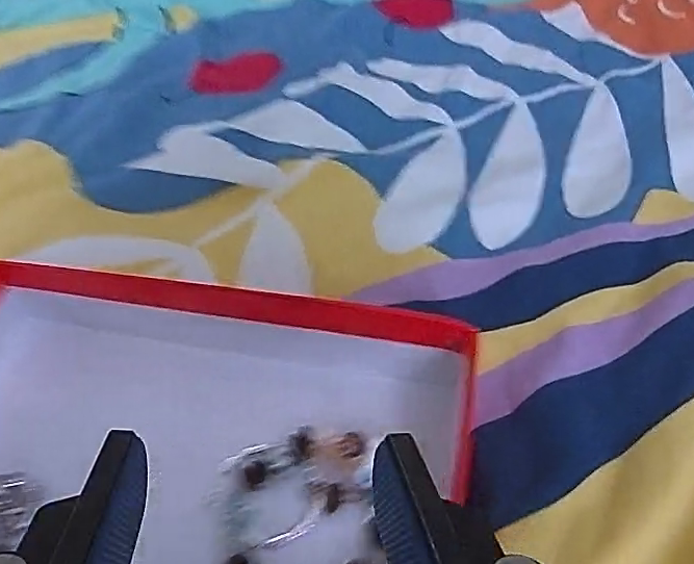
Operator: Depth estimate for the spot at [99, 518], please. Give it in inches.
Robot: 3.4 inches
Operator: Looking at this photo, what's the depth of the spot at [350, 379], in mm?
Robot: 241 millimetres
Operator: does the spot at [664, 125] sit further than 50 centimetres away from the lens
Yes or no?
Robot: No
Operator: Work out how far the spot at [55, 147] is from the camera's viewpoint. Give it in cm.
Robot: 35.2 centimetres
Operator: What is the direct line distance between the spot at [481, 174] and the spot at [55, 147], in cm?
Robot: 24.5 centimetres
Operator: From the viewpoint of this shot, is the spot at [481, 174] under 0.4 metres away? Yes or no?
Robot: Yes
